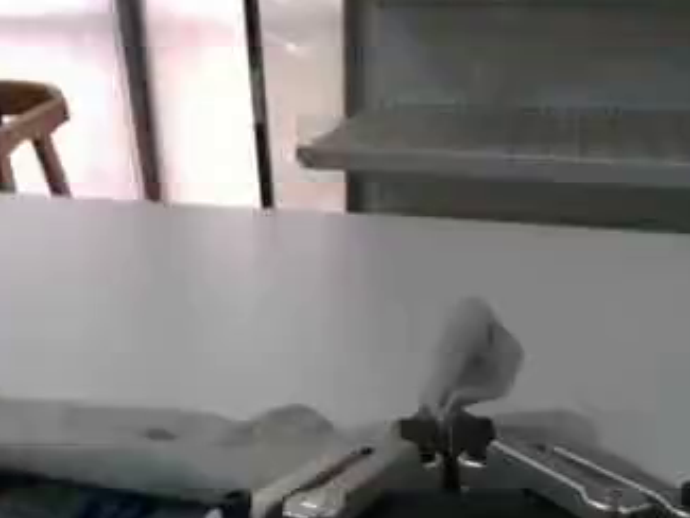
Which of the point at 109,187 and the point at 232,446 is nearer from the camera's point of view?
the point at 232,446

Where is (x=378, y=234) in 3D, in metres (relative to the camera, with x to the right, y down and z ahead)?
(0.030, -0.020, 0.597)

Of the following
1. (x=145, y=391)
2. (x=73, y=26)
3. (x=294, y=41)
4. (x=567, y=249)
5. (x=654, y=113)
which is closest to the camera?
(x=145, y=391)

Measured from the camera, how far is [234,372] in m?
0.393

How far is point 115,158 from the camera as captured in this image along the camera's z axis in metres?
2.134

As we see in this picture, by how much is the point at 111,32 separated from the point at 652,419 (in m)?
1.975

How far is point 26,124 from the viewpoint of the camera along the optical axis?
1644 mm

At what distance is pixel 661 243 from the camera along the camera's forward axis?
1.811 feet

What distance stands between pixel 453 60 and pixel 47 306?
3.738ft

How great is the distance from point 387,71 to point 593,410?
1.263m

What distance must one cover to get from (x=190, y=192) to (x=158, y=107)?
243mm

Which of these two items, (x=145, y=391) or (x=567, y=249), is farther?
(x=567, y=249)

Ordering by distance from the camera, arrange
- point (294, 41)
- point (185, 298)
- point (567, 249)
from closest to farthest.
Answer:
point (185, 298) < point (567, 249) < point (294, 41)

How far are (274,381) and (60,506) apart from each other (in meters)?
0.121

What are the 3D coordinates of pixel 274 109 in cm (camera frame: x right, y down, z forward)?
(-17.3, -38.1, 184.6)

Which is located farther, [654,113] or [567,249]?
[654,113]

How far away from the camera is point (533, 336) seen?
16.15 inches

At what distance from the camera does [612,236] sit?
568mm

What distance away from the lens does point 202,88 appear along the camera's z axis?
193.5 cm

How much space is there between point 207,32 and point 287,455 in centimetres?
175.3

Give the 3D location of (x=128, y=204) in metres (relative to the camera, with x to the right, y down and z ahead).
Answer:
(-0.207, -0.052, 0.710)

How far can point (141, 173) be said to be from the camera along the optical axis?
81.89 inches

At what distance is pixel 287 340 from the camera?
16.65 inches
